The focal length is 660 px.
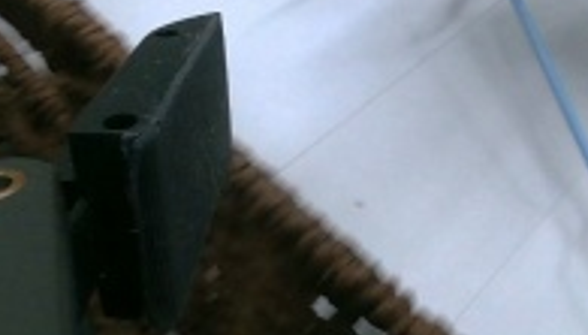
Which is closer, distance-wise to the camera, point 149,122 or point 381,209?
point 149,122

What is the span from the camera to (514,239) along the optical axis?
261 mm

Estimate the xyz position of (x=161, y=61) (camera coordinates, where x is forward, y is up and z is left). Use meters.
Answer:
(0.096, 0.015, 0.019)

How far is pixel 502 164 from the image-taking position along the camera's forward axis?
0.926 feet

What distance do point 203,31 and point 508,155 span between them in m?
0.213

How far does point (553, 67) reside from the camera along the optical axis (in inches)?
12.48

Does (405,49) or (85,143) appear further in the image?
(405,49)

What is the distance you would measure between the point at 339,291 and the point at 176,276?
0.144 feet

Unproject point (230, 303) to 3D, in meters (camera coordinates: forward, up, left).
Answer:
(0.174, -0.035, 0.016)

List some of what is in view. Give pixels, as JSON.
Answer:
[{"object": "blue hanger", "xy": [580, 43]}]

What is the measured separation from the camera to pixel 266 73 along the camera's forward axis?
0.304 metres

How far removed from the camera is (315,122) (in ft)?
0.952

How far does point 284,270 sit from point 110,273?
5.7 centimetres

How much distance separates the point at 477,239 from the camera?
0.261 metres

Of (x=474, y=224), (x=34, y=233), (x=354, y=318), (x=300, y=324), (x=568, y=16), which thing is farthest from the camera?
(x=568, y=16)

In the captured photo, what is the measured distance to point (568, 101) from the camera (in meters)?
0.304

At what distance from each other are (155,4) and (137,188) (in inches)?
10.34

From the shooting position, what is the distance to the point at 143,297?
0.286 feet
